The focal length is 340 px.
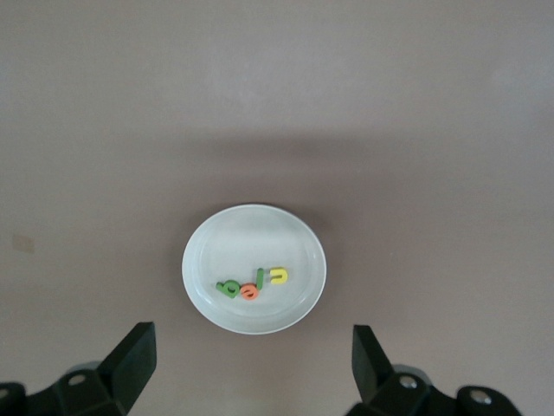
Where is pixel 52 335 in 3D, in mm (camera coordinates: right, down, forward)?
(-356, 198, 520)

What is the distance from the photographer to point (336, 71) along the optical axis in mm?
416

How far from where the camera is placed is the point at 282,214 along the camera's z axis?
0.450m

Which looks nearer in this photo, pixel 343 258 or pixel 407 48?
pixel 407 48

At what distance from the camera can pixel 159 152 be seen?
44.1 centimetres

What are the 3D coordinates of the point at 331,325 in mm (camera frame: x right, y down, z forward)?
(82, 180, 518)

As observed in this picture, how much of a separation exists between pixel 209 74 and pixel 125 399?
0.379 m

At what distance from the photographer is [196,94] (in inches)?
16.60

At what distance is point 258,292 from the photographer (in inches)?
19.42

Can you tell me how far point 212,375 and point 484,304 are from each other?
17.44 inches

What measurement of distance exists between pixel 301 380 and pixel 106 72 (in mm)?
533

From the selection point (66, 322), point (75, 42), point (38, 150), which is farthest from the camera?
point (66, 322)

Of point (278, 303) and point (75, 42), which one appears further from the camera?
point (278, 303)

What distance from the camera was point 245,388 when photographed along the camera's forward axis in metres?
0.550

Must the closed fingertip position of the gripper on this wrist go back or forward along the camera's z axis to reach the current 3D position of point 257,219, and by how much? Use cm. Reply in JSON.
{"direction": "forward", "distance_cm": 30.0}

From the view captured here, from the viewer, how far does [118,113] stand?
427mm

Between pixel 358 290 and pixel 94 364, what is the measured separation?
436mm

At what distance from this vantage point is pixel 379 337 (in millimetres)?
524

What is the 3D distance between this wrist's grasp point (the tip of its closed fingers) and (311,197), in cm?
31.1

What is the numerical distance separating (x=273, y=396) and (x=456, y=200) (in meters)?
0.423

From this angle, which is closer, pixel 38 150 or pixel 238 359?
pixel 38 150

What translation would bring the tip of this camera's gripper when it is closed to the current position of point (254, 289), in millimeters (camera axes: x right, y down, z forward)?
(-25, 58, 326)

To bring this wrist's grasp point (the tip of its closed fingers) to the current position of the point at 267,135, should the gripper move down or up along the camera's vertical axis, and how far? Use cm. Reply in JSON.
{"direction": "up", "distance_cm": 15.6}

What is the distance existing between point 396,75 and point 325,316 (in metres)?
0.354

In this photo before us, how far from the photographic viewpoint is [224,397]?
0.555 meters

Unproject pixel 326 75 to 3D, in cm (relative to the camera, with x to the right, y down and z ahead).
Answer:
(5.9, -16.7, 41.7)

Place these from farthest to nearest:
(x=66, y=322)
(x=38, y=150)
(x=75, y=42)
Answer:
1. (x=66, y=322)
2. (x=38, y=150)
3. (x=75, y=42)
